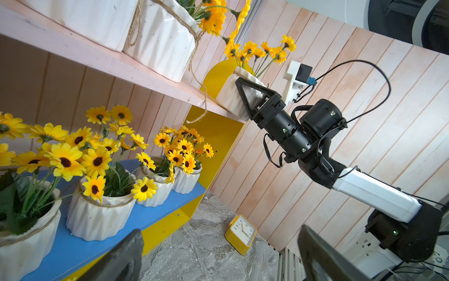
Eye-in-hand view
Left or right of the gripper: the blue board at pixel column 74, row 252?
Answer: left
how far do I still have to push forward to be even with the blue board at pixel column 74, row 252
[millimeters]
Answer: 74 mm
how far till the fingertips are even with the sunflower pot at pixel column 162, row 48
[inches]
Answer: 6.4 in
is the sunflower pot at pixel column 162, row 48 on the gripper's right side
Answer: no
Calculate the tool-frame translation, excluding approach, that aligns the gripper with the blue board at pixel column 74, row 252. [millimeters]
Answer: 213 mm left, then 145 mm down
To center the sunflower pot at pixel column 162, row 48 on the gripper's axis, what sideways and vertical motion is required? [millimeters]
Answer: 72 mm left, then 99 mm up
